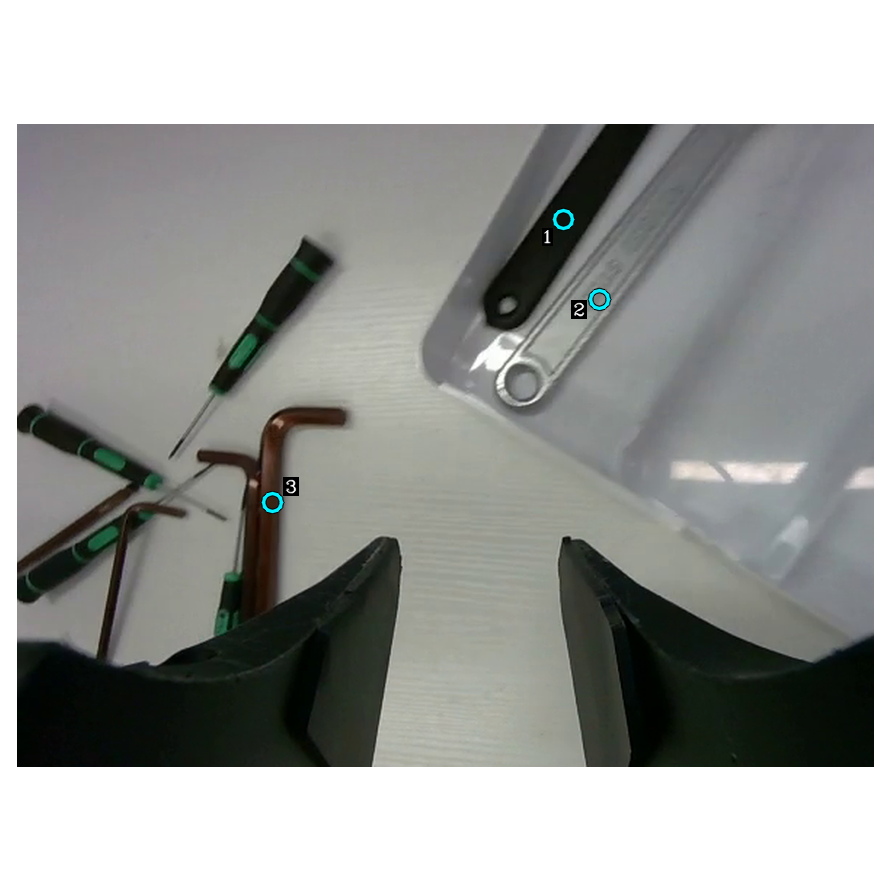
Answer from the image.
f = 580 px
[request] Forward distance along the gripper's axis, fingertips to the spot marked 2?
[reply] 0.150 meters
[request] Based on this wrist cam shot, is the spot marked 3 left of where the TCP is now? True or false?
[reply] true
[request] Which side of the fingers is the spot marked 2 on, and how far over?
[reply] right: 0.055 meters
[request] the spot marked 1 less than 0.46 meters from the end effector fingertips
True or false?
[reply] true
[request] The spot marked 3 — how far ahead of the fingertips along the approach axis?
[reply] 0.104 meters
